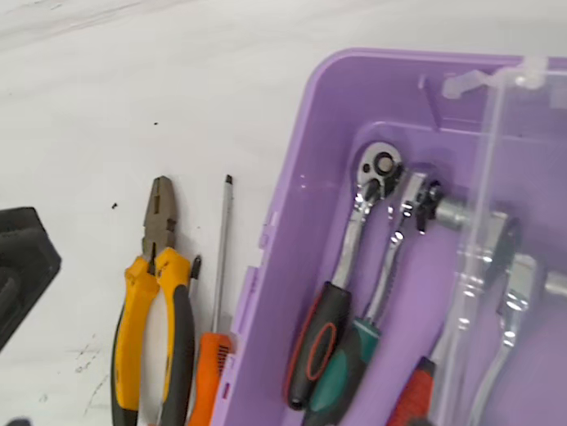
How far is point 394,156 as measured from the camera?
1.084ft

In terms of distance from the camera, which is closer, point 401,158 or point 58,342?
point 401,158

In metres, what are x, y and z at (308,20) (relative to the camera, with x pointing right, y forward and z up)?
(0.017, 0.397, 0.134)

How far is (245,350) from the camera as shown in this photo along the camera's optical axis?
0.900 feet

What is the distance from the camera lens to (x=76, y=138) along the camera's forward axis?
0.46 m

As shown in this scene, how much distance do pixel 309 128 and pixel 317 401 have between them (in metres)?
0.13

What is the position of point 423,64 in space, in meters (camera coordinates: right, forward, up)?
(0.068, 0.280, 0.071)

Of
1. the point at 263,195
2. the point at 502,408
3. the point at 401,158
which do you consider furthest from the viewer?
the point at 263,195

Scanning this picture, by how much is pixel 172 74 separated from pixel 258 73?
0.262ft

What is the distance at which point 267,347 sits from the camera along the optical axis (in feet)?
0.97

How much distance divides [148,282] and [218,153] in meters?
0.10

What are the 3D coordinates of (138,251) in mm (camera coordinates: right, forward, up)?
(-108, 399, -25)

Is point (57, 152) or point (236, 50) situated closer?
point (236, 50)

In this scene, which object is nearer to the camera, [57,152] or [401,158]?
[401,158]

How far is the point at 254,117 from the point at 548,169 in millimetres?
185

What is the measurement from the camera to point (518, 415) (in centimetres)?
28.8

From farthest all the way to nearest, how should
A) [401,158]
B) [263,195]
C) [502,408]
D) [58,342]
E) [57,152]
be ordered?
[57,152]
[58,342]
[263,195]
[401,158]
[502,408]

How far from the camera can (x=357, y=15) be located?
38.2cm

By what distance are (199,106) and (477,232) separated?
220mm

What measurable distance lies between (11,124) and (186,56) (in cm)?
19.5

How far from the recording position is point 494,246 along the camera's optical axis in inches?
11.37

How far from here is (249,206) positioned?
1.232ft

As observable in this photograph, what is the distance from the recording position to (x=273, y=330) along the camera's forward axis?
0.973 feet
